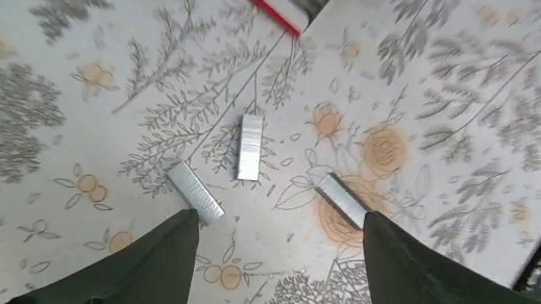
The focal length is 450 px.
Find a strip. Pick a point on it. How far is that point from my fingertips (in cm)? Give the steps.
Where the fingertips would meet: pixel (281, 218), depth ≈ 14.9 cm
Strip: pixel (182, 177), depth ≈ 24.0 cm
Ahead = object depth - fingertip depth = 24.0 - 14.9 = 9.1 cm
Right of the fingertips ≈ -5.4 cm
Down from the fingertips ≈ -1.1 cm
Straight-line distance = √(ahead² + right² + down²) = √(9.1² + (-5.4)² + (-1.1)²) = 10.6 cm
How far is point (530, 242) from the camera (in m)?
0.28
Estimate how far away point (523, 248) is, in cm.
27.6
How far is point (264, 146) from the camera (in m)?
0.26
